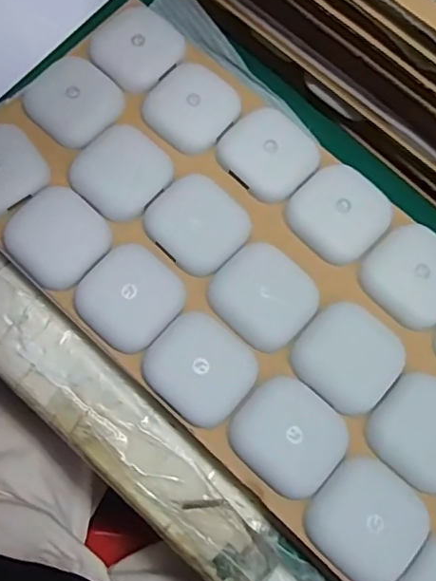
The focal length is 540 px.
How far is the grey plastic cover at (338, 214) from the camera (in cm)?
38.5
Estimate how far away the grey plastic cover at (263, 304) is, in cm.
36.5
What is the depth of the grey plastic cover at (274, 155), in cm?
39.8
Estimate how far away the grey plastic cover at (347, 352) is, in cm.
35.8
